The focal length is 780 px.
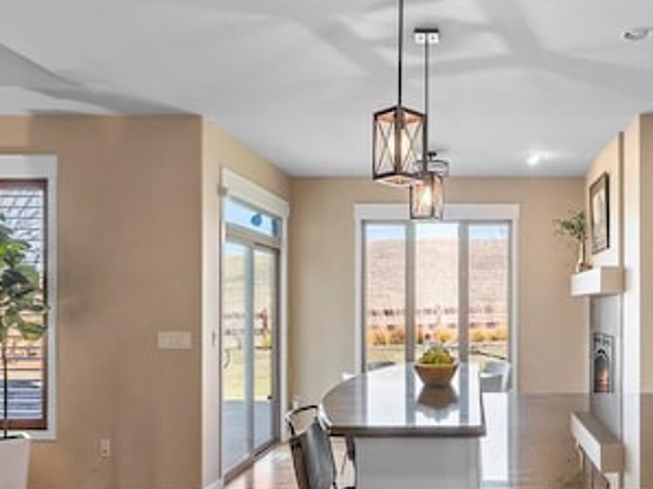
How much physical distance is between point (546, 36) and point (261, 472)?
13.8 feet

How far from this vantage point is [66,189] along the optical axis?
5690 millimetres

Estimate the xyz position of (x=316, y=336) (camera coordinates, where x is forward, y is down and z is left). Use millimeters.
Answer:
(7962, 933, 70)

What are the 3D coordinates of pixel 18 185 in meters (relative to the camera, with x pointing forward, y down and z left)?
(5.79, -0.39, 2.04)

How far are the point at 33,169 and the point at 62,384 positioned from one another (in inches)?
57.6

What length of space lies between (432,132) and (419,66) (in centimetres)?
169

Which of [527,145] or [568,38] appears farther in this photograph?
[527,145]

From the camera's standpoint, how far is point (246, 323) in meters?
6.70

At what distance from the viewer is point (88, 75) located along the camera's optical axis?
466cm

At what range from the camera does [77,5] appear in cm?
354

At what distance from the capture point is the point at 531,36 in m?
3.60

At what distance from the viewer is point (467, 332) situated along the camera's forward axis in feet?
25.4

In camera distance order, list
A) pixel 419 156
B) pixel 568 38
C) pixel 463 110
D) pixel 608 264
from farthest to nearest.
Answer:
pixel 608 264 → pixel 463 110 → pixel 568 38 → pixel 419 156

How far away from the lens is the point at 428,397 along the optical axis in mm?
2613

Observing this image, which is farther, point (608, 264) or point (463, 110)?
point (608, 264)

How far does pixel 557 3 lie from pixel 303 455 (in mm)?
2099

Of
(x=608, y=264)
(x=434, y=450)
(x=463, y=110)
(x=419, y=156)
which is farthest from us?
(x=608, y=264)

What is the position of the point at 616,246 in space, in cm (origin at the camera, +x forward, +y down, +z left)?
(574, 1, -223)

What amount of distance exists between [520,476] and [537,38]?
7.45 feet

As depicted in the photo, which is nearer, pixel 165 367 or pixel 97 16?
pixel 97 16

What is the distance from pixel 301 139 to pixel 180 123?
97cm

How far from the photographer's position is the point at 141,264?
18.3 ft

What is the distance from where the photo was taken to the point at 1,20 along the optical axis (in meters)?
3.78
